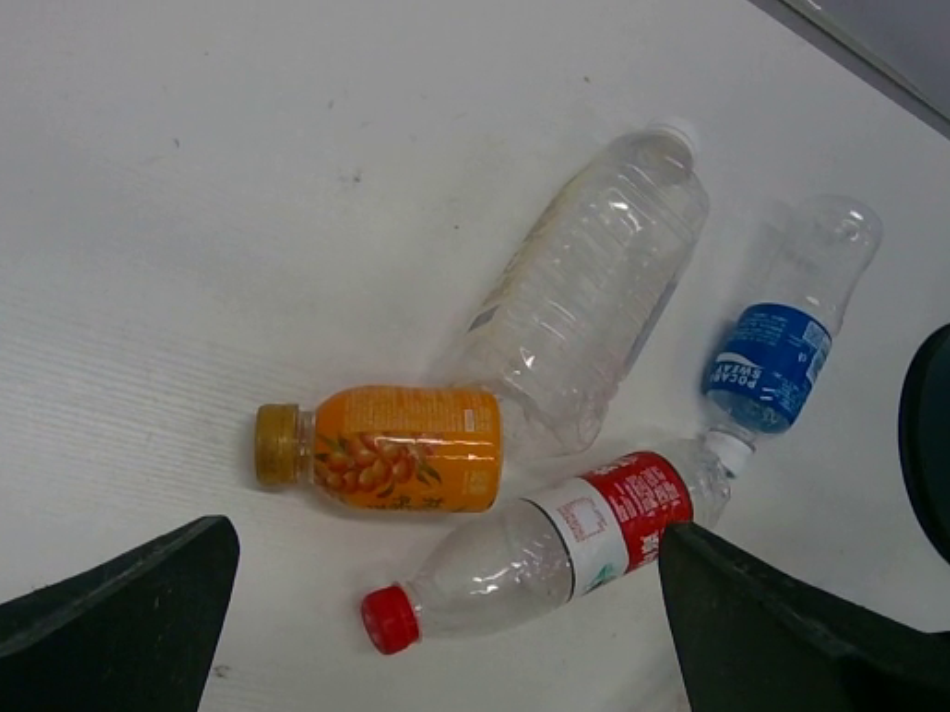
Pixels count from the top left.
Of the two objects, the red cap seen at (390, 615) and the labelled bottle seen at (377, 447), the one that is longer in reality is the labelled bottle.
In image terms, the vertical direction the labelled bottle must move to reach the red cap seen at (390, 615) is down.
